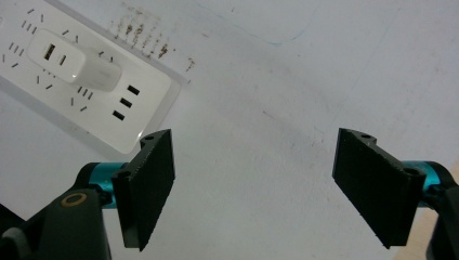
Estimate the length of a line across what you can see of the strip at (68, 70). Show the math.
Physical span ≈ 8.4 cm
Edge pixels: (48, 105), (93, 31)
Apparent span = √((93 − 48)² + (105 − 31)²) = 87 px
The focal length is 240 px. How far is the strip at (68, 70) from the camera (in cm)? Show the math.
Depth = focal length × physical span / apparent span = 240 × 8.4 / 87 = 23.2 cm
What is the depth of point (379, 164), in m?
0.080
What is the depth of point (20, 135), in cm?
25.9
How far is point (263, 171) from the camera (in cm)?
24.0
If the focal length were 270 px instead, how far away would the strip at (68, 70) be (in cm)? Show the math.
Depth = focal length × physical span / apparent span = 270 × 8.4 / 87 = 26.1 cm
